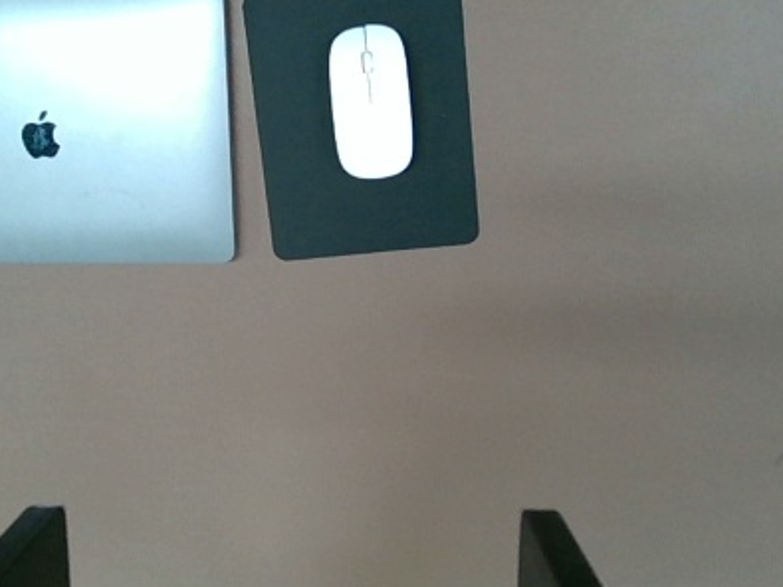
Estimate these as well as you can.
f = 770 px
If this photo were flipped left-to-right, on which side would the silver laptop appear, right or left?

Right

Between the mouse and the silver laptop, which has the smaller pixel column number, counting from the image's left edge: the silver laptop or the mouse?

The silver laptop

